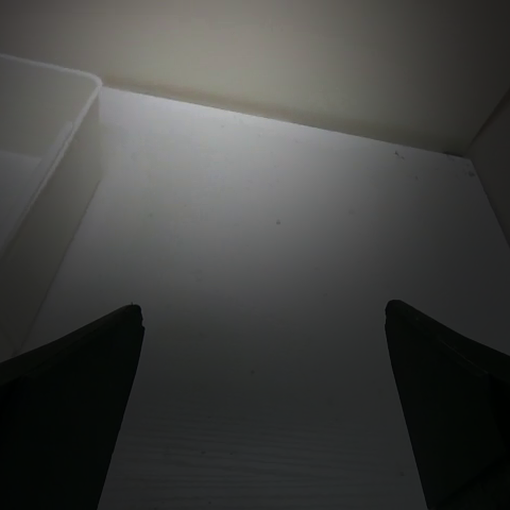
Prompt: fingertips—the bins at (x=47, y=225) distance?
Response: about 20.4 cm

